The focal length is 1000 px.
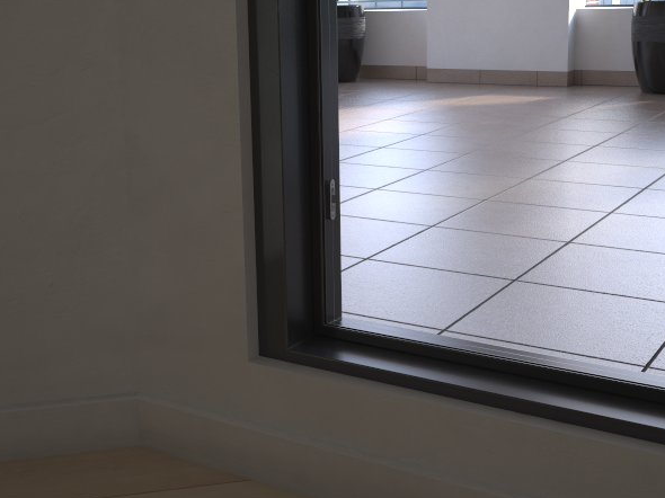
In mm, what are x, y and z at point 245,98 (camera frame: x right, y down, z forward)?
(-136, -234, 1542)

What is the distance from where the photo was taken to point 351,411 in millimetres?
1556

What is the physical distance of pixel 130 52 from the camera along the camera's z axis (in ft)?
5.32

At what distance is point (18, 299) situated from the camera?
5.55 ft

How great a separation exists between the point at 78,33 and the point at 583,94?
497 centimetres

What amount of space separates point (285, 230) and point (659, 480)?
642 mm

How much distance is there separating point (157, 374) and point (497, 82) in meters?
5.39

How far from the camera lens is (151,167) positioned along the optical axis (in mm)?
1653

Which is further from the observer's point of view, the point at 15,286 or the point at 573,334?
the point at 573,334

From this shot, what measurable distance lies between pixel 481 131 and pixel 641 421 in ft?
11.4

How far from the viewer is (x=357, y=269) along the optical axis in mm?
2507

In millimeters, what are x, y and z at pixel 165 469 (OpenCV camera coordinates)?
(-284, 372, 1711)

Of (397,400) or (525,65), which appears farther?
(525,65)

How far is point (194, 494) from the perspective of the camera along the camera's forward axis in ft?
5.35

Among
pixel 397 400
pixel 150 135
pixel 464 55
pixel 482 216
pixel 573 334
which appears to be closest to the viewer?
pixel 397 400

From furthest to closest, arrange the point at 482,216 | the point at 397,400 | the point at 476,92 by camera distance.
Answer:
1. the point at 476,92
2. the point at 482,216
3. the point at 397,400

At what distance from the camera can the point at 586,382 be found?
1467mm

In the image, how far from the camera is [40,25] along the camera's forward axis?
5.21 feet

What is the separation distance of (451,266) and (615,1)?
467 centimetres

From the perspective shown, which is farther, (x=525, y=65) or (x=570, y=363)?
(x=525, y=65)

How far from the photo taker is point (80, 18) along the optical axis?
1601mm

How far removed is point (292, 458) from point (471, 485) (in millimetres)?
304

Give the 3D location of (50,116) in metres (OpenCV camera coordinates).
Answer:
(-0.47, -0.22, 1.63)
